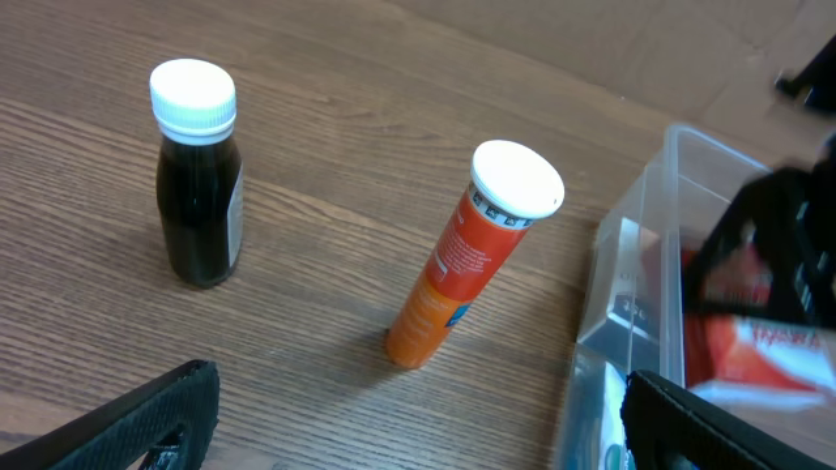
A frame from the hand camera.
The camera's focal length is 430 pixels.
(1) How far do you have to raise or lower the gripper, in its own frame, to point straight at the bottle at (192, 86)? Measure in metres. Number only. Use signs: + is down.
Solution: -0.053
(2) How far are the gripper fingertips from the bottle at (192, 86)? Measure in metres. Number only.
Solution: 0.138
